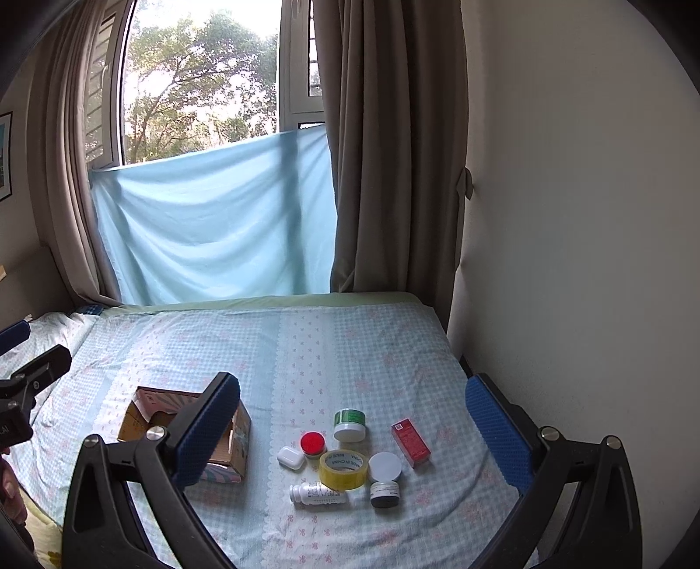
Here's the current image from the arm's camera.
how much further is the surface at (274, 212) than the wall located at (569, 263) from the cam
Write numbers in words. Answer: Fifty-nine centimetres.
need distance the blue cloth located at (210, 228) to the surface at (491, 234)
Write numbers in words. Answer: One hundred six centimetres.
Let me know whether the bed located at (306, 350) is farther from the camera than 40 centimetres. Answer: Yes.
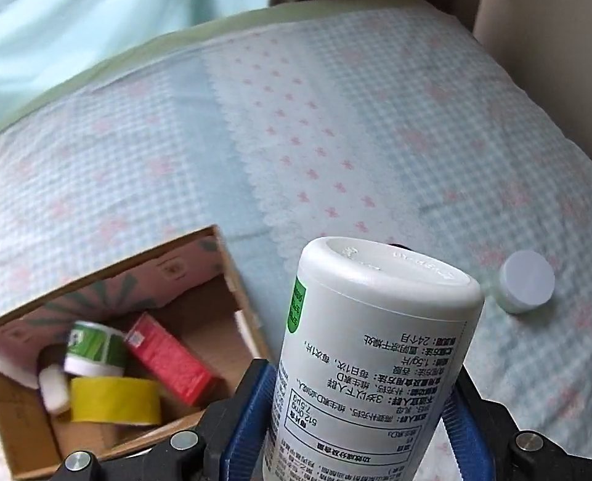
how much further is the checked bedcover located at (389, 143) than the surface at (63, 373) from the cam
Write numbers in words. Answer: Fourteen centimetres.
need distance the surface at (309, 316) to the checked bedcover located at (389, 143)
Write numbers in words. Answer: Forty-six centimetres.
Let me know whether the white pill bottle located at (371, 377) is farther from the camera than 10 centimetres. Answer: No.
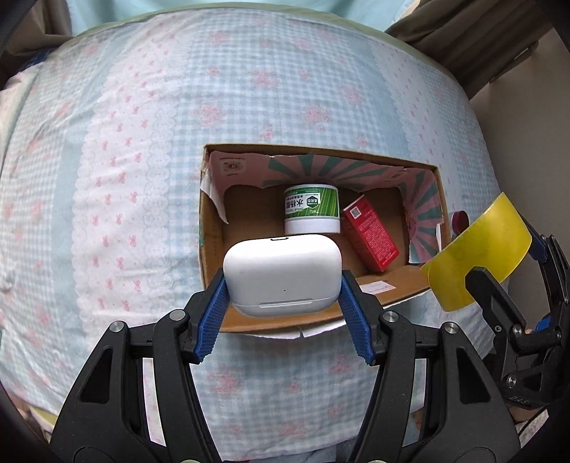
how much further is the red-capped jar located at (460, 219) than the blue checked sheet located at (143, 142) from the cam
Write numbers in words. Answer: Eight centimetres.
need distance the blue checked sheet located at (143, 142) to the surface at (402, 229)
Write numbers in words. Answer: Forty-three centimetres.
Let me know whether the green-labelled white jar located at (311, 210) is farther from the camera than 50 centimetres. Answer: No.
